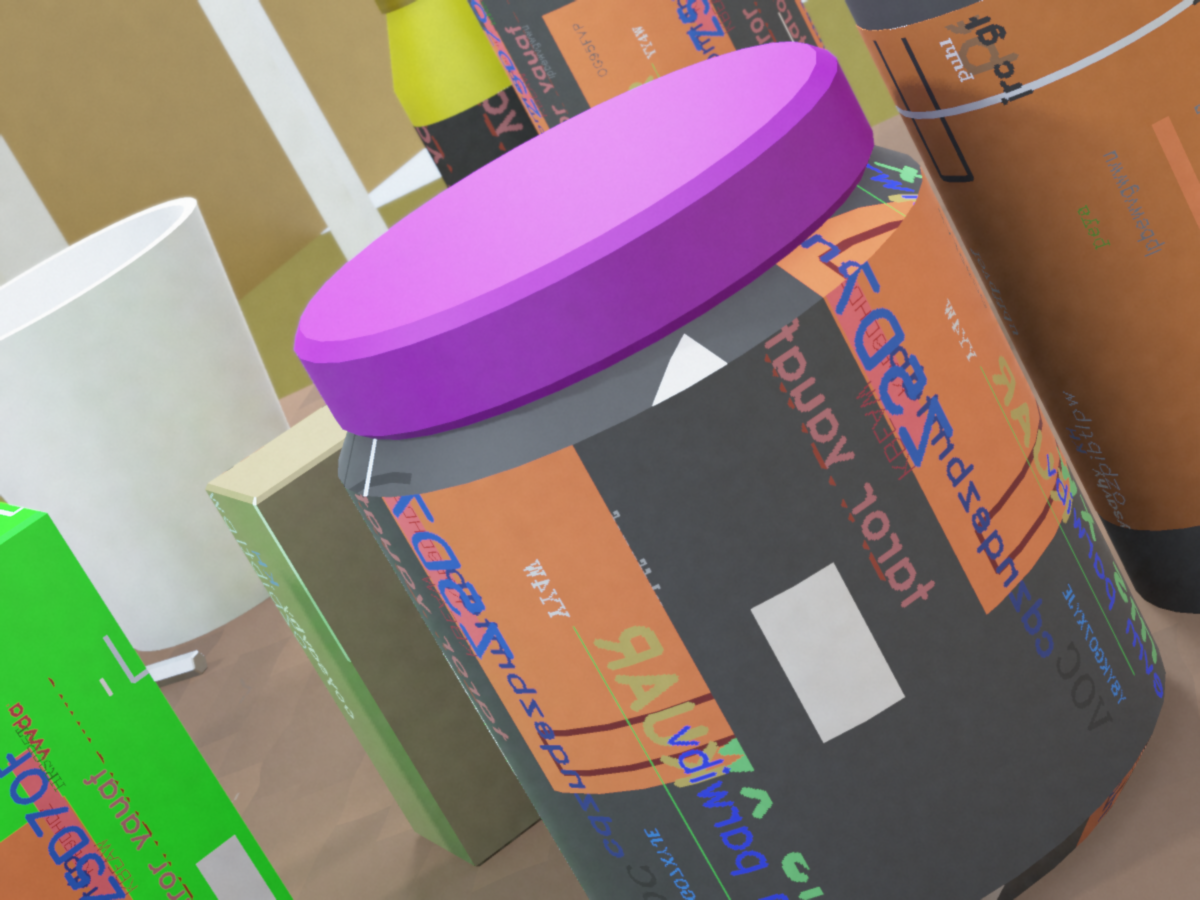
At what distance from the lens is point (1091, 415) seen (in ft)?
1.23

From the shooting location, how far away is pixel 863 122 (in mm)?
334

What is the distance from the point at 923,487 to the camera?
1.050 feet

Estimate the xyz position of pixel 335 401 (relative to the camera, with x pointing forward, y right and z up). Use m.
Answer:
(0.333, -0.034, 0.006)

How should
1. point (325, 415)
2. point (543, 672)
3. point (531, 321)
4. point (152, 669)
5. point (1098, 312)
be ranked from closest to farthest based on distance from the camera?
1. point (531, 321)
2. point (543, 672)
3. point (1098, 312)
4. point (325, 415)
5. point (152, 669)

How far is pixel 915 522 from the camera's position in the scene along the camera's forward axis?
1.049 feet

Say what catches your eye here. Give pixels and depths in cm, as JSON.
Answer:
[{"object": "jar", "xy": [738, 504], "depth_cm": 31.2}]

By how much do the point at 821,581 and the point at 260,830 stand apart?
203 millimetres

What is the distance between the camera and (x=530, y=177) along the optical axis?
14.02 inches

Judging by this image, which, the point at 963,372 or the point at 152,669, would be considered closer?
the point at 963,372

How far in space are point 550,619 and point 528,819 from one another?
11.5 cm

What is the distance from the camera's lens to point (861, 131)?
1.087 feet

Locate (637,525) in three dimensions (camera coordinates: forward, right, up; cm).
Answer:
(31.2, 0.5, -0.9)

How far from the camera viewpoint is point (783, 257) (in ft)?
1.03

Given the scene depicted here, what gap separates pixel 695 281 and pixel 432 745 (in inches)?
5.40

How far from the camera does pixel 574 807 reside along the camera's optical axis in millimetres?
341

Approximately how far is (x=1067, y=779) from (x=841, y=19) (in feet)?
14.83

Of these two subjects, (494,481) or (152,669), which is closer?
(494,481)
